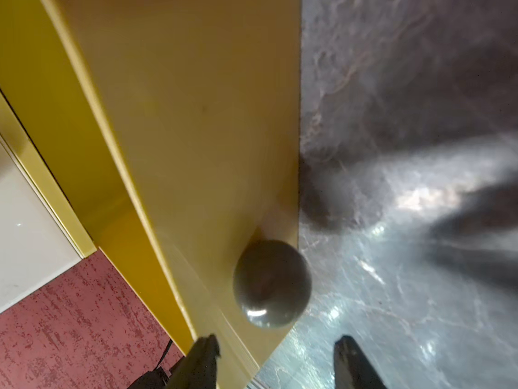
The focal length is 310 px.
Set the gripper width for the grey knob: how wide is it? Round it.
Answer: Around 3 centimeters.
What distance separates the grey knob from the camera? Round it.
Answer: Around 10 centimeters.
